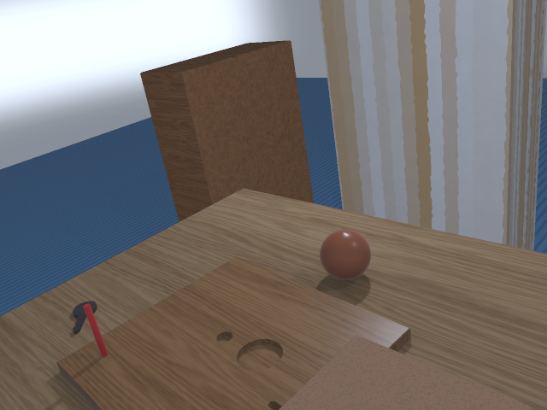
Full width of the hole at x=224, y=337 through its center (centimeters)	1.2
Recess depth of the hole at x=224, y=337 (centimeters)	0.4
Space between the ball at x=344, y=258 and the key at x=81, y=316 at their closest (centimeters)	20.3
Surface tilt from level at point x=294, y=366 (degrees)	0
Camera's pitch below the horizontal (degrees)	24
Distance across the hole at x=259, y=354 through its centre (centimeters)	3.2
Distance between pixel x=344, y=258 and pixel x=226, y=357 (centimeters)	12.3
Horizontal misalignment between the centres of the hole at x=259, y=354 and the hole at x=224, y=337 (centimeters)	3.6
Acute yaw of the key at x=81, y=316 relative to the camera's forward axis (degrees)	1
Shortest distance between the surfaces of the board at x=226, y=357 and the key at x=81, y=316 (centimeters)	3.5
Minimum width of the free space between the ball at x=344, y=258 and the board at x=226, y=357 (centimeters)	2.0
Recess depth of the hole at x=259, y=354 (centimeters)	0.5
